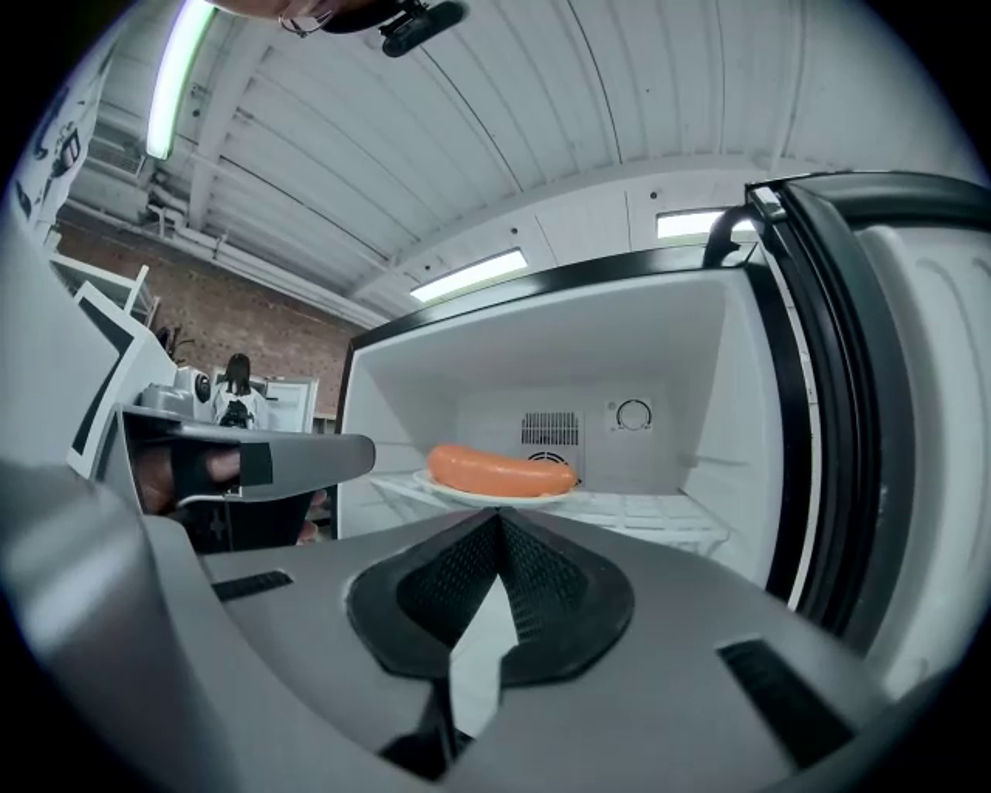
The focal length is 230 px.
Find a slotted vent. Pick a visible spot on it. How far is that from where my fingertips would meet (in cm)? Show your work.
Where the fingertips would meet: pixel (484, 503), depth ≈ 10.7 cm
Slotted vent: pixel (548, 429), depth ≈ 34.1 cm
Forward = object depth - fingertip depth = 34.1 - 10.7 = 23.4 cm
Right of the fingertips ≈ 8.1 cm
Down from the fingertips ≈ 0.0 cm
Distance = √(forward² + right² + down²) = √(23.4² + 8.1² + 0.0²) = 24.8 cm
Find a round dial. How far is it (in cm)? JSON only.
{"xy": [630, 415], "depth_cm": 28.9}
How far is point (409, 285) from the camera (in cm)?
257.3
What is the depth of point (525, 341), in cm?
21.0
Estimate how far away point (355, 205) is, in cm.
144.0
